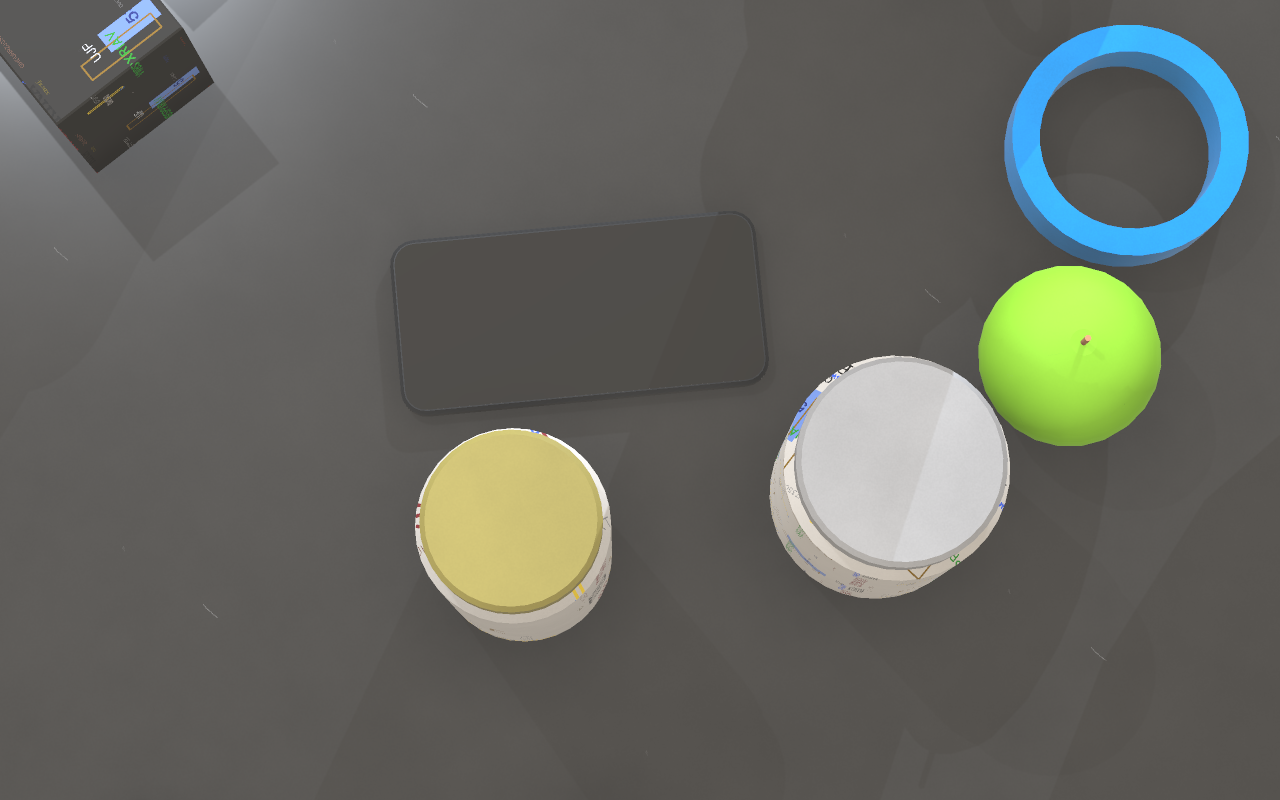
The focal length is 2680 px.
Prompt: Is the separation between the spot at [766, 486] and the camera under 200 cm?
(A) Yes
(B) No
Response: (A)

Prompt: Could you work out the distance between the spot at [10, 46] and the jar at [889, 477]?
(A) 57.0 cm
(B) 38.6 cm
Response: (B)

Prompt: Looking at this photo, what's the depth of the spot at [10, 46]?
(A) 106.1 cm
(B) 209.2 cm
(C) 412.4 cm
Response: (A)

Prompt: Depth estimate for the jar at [889, 477], please.
(A) 62.1 cm
(B) 100.0 cm
Response: (B)

